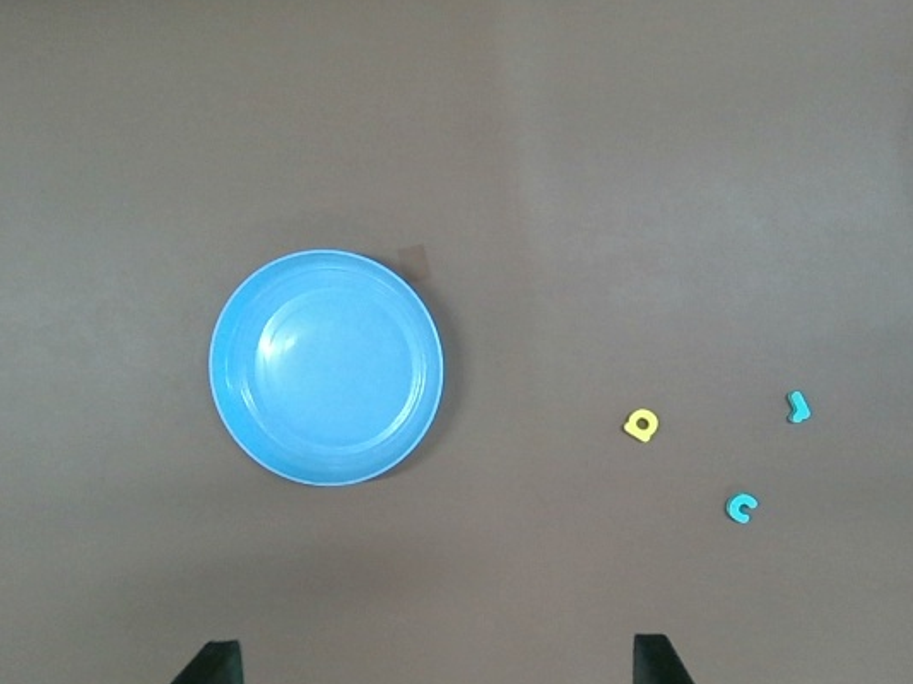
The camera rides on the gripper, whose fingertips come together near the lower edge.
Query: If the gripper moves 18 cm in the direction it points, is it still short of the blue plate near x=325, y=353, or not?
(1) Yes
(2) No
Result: 1
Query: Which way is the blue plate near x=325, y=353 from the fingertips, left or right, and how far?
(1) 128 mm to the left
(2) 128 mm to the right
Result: 1
